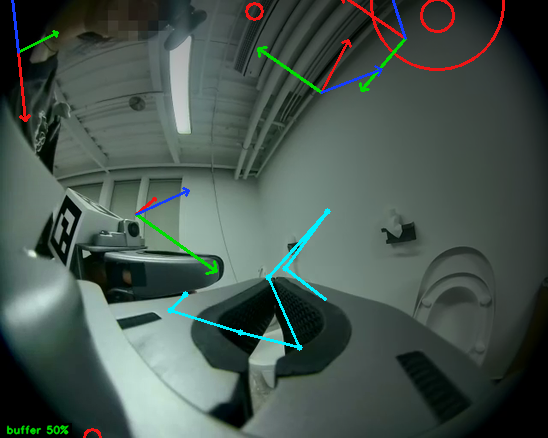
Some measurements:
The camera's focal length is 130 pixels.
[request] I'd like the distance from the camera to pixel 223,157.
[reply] around 2.30 m
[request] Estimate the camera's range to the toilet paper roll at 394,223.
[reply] around 0.54 m
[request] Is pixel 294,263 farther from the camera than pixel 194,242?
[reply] no
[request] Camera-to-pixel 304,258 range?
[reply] around 1.42 m
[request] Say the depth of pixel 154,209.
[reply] around 1.87 m
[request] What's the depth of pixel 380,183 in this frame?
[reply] around 0.66 m
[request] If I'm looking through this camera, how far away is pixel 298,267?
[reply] around 1.53 m
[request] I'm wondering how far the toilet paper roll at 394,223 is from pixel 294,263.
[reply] around 1.25 m
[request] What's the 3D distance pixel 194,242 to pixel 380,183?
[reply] around 2.55 m
